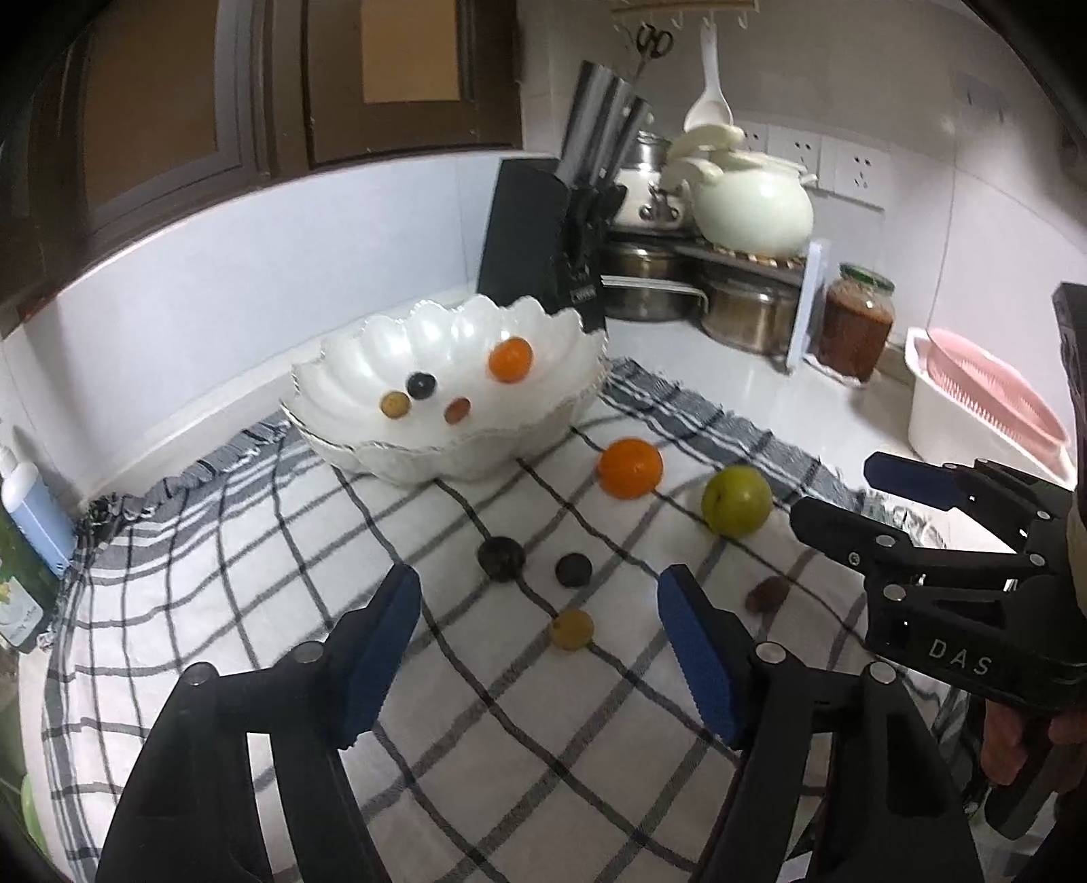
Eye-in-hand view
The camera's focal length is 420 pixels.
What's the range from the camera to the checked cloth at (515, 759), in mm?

About 162 mm.

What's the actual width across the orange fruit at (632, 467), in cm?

About 4.7 cm.

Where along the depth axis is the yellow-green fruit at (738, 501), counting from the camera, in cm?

About 24.0 cm.

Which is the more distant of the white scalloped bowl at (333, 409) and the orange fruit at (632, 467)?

The white scalloped bowl.

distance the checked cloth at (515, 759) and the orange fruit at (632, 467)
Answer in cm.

About 19.6 cm.

